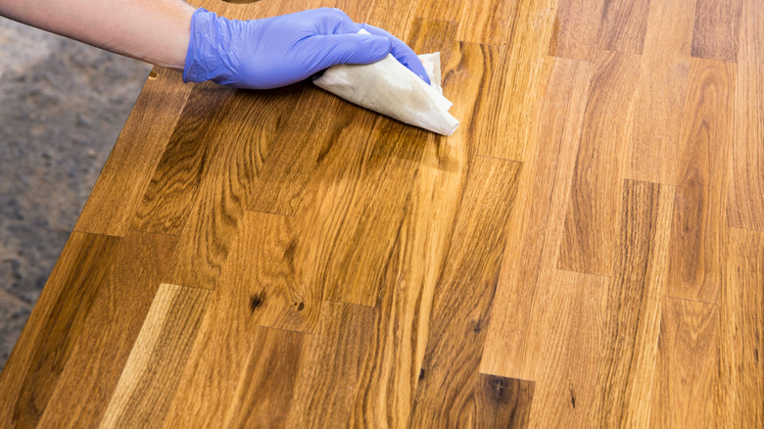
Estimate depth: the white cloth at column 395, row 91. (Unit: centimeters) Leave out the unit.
84.1
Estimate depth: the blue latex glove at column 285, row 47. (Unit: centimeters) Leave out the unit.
84.9
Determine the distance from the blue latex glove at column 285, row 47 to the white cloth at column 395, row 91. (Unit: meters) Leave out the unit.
0.110
